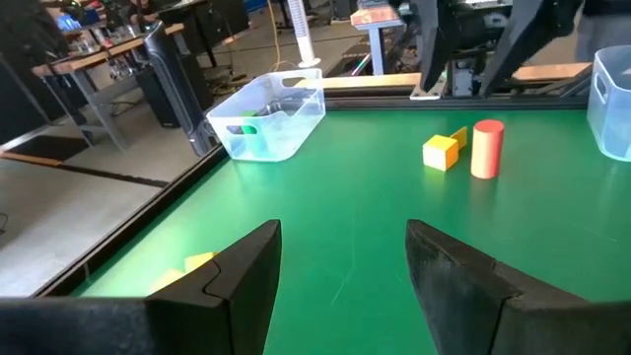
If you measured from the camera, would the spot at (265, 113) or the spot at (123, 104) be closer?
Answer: the spot at (265, 113)
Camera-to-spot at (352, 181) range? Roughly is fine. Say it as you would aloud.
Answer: forty-one centimetres
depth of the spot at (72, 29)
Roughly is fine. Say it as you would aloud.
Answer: three hundred two centimetres
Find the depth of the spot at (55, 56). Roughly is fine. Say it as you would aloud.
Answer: two hundred eighty-eight centimetres
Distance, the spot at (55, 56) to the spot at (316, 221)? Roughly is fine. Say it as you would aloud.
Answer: three hundred sixty-six centimetres
